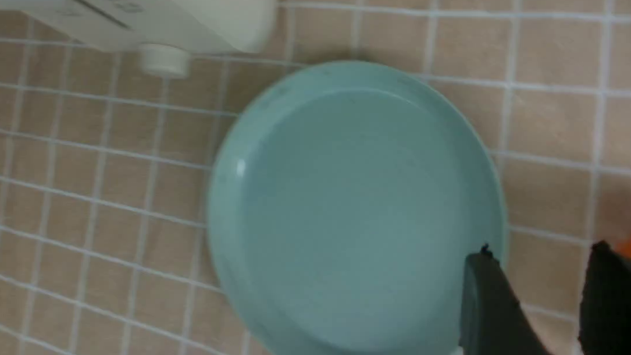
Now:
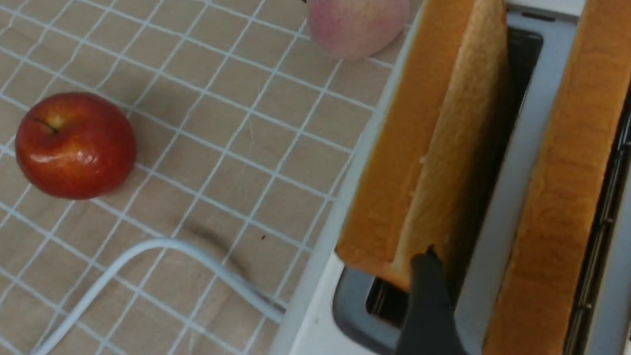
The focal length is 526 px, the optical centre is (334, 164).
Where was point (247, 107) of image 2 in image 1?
out of view
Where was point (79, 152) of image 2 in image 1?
out of view
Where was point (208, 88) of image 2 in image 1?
out of view
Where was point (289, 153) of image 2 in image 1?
out of view
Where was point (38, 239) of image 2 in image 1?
out of view
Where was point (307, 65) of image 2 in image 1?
out of view
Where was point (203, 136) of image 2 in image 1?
out of view
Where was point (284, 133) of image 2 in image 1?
out of view
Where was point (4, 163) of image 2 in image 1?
out of view
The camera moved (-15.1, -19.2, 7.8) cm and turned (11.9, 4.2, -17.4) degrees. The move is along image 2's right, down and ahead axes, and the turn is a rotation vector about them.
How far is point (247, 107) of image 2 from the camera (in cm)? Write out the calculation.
Match in image 1: out of view, so can't triangulate
Depth ≈ 39.3 cm
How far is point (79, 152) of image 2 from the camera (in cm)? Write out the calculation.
Match in image 1: out of view, so can't triangulate
Depth ≈ 33.6 cm
